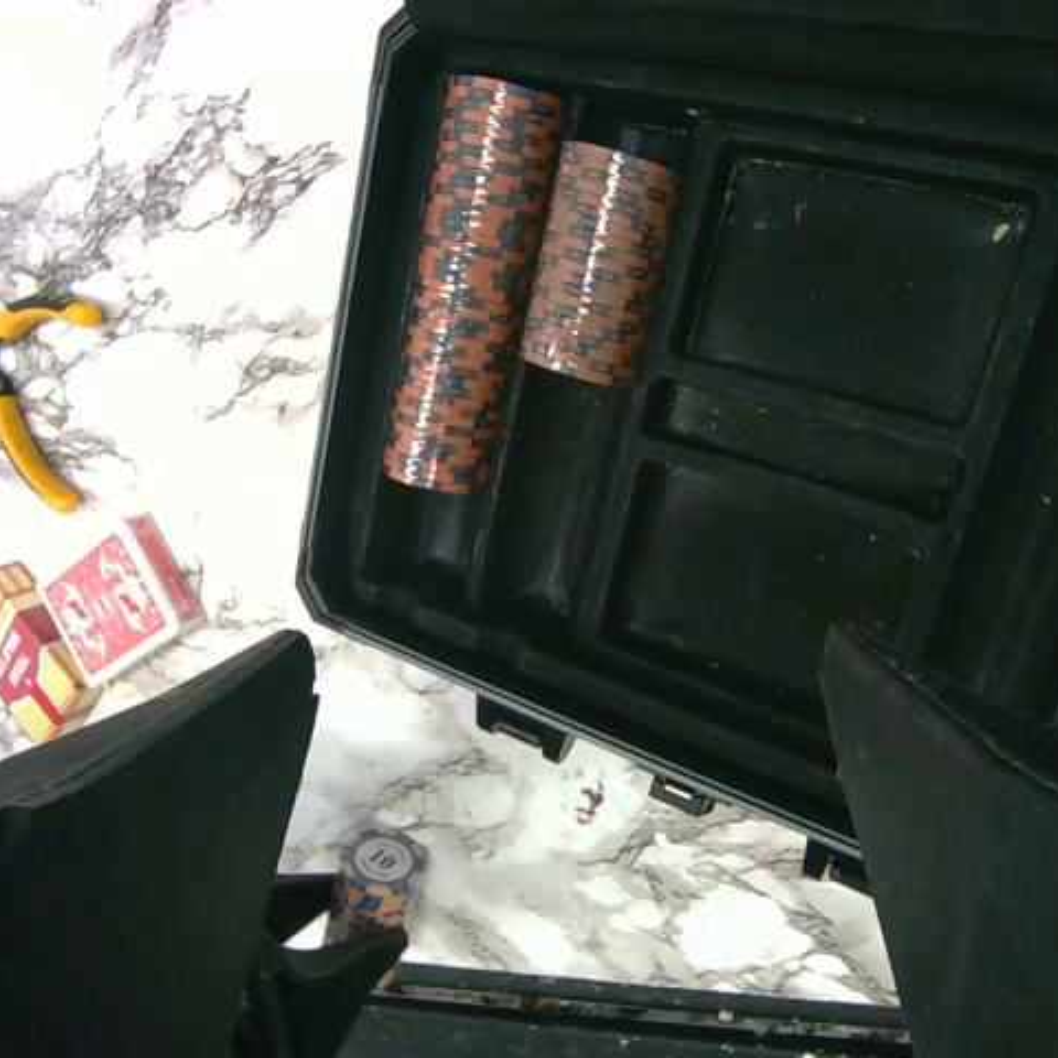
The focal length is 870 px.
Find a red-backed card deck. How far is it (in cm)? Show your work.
Location: (122, 600)
Edge pixels: (91, 551), (151, 652)
Size in pixels = √((151 − 91)² + (652 − 551)²) = 117 px
Actual size ≈ 6.1 cm
Distance = focal length × actual size / size in pixels = 870 × 6.1 / 117 = 45.4 cm
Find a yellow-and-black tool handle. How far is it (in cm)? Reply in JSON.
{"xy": [34, 309], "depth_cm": 42.2}
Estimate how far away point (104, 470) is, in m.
0.452
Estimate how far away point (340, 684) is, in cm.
41.7
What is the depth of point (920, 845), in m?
0.103
